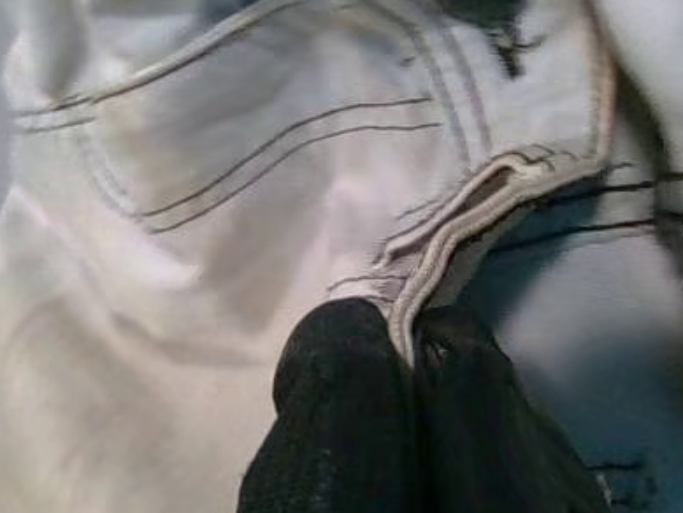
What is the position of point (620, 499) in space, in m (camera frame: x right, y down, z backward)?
(0.035, 0.031, -0.090)

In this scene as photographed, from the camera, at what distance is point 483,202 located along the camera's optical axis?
9.2 cm

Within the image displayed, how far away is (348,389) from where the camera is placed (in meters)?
0.070

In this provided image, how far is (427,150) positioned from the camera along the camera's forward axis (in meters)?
0.107

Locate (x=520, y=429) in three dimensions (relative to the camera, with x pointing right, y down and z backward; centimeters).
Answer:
(1.7, 1.6, -6.6)

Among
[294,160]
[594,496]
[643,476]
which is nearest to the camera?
[594,496]

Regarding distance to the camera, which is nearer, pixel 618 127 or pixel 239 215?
pixel 618 127

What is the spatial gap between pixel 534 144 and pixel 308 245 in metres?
0.043

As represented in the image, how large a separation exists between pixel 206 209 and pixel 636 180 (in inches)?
2.92

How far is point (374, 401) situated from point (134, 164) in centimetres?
8.7

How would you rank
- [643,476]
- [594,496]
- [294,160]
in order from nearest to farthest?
[594,496] → [643,476] → [294,160]

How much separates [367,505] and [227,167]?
0.081 m

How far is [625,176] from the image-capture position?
0.299ft

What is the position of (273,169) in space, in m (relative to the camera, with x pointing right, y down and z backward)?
(-0.012, -0.015, -0.125)

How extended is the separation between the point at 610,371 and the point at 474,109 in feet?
0.133

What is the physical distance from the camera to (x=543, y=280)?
0.331ft

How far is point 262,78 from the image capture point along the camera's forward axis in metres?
0.121

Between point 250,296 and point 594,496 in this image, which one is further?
point 250,296

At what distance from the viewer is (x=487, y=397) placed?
69 mm

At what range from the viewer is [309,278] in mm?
123

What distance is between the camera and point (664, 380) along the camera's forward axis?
92mm

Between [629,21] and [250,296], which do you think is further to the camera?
[250,296]
